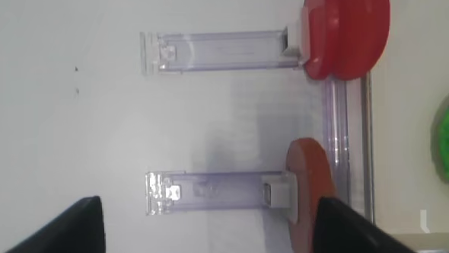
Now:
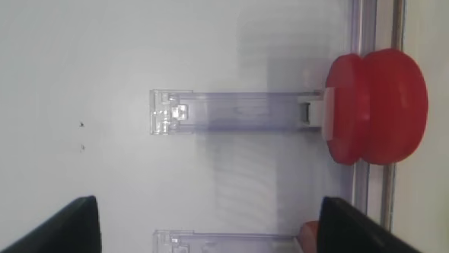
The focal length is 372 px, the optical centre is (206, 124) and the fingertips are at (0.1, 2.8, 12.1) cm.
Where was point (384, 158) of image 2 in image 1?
[354, 69]
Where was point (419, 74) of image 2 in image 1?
out of view
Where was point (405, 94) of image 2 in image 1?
[369, 1]
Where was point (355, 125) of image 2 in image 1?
[327, 32]
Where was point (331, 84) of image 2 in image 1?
[306, 6]
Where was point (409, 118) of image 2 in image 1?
[374, 22]
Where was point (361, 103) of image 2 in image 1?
[332, 13]
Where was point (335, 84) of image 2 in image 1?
[310, 6]
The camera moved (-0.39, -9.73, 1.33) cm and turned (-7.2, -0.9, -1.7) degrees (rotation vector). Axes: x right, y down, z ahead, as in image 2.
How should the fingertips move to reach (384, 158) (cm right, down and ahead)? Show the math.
Same point in image 1: (354, 69)
Lens distortion: small
With the camera's turn undone = (354, 69) rotated by (7.2, 0.9, 1.7) degrees = (367, 24)
Disparity in y = 24 - 158 = -134 px
Pixels from centre = 24 - 124 = -100 px
Depth = (focal length × move down - pixels from centre × move ahead) / disparity = (372 × (-9.73) - (-100) × 1.33) / (-134) = (-3619.56 - (-133)) / (-134) = -3486.56 / (-134) = 26.0 cm
Right of the camera ≈ 12.3 cm
Down from the camera ≈ 2.3 cm
Offset = (right, down, depth) - fingertips = (12.3, 2.3, 26.0) - (0.1, 2.8, 12.1) = (12.2, -0.5, 13.9) cm
Between the fingers? no
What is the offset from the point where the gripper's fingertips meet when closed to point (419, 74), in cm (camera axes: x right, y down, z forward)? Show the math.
Same point in image 1: out of view, so can't triangulate
Depth by eye ≈ 24.1 cm
Right of the camera = (x - centre x) × depth / focal length = (419 - 206) × 24.1 / 372 = 13.8 cm
Down from the camera = (y - centre y) × depth / focal length = (74 - 124) × 24.1 / 372 = -3.2 cm
Offset = (right, down, depth) - fingertips = (13.8, -3.2, 24.1) - (0.1, 2.8, 12.1) = (13.7, -6.0, 12.0) cm
Between the fingers? no
